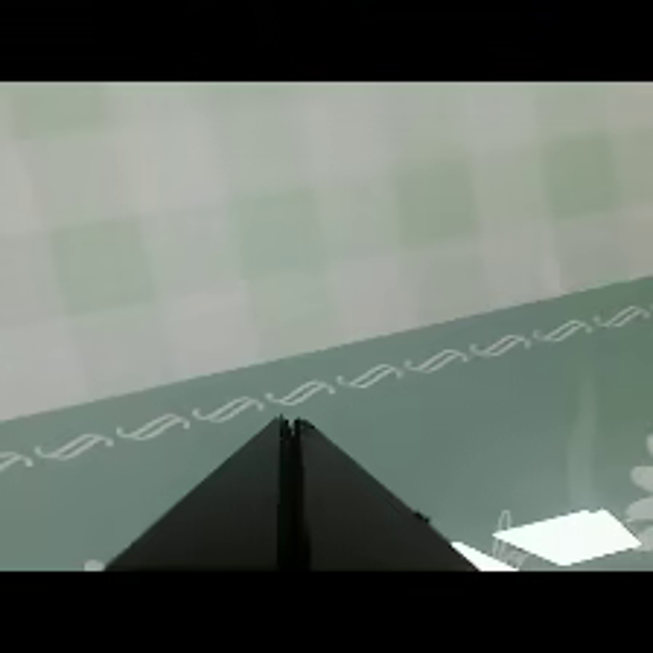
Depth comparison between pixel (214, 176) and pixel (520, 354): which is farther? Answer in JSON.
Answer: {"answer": "pixel (520, 354)"}
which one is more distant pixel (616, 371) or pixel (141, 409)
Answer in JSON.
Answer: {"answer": "pixel (616, 371)"}
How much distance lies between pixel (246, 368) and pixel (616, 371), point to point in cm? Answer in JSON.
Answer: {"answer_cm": 19.7}
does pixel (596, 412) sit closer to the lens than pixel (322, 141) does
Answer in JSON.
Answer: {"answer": false}
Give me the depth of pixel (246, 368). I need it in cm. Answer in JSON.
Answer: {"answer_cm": 32.3}
